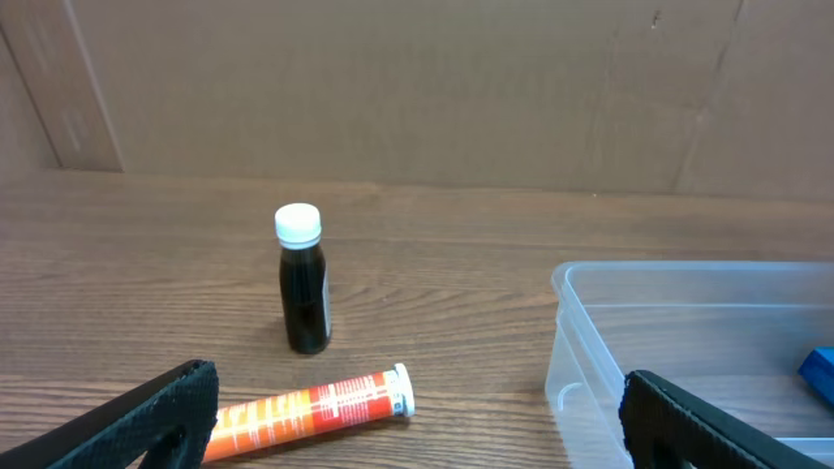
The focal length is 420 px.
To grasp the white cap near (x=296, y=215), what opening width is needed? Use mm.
Approximately 29 millimetres.
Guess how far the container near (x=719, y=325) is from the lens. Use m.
Approximately 0.291 metres.
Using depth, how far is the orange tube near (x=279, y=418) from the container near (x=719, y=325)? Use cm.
Approximately 29.8 centimetres.
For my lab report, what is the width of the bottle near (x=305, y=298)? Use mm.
Approximately 31 millimetres.
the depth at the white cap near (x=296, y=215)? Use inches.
Approximately 11.2 inches.
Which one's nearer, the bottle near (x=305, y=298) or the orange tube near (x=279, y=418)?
The orange tube.
